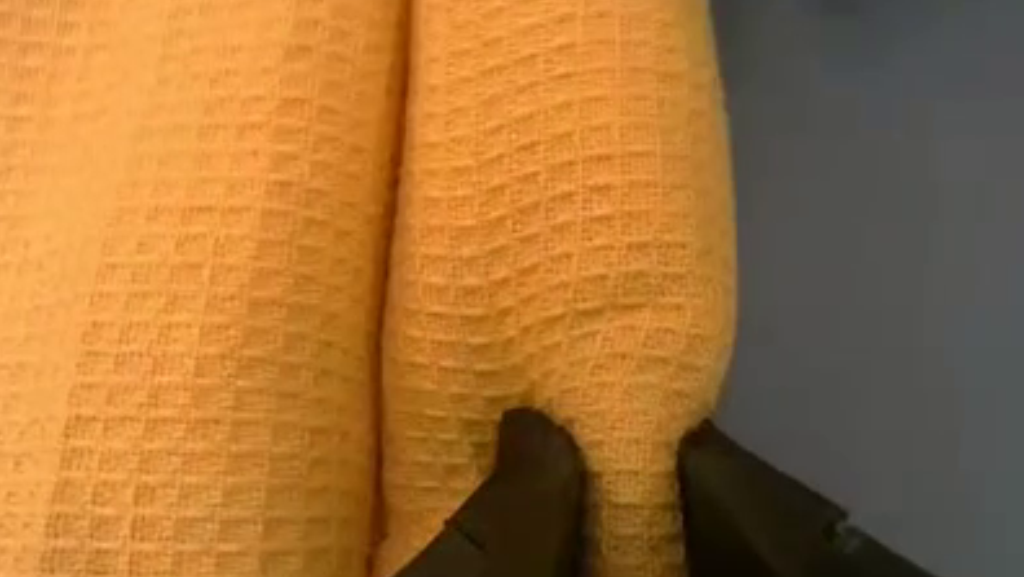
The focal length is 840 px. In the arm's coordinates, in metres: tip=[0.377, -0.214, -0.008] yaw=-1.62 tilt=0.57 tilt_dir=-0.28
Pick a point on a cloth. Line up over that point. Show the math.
Cloth: pixel (73, 384)
Where the gripper would land: (615, 473)
Offset right in the picture ≈ -0.065 m
Offset up in the picture ≈ 0.010 m
Picture right, in the arm's axes = (cos(yaw), sin(yaw)) = (cos(-1.62), sin(-1.62)) = (-0.049, -0.999)
Picture up, in the arm's axes = (-sin(yaw), cos(yaw)) = (0.999, -0.049)
Move = offset right × picture right + offset up × picture up = -0.065 × (-0.049, -0.999) + 0.010 × (0.999, -0.049) = (0.013, 0.064) m
Target = tip + move = (0.377, -0.214) + (0.013, 0.064) = (0.390, -0.150) m
Length of the move = √(0.013² + 0.064²) = 0.065 m
Lined up before moving (within 0.02 m)? 0.065 ≥ 0.02, so no
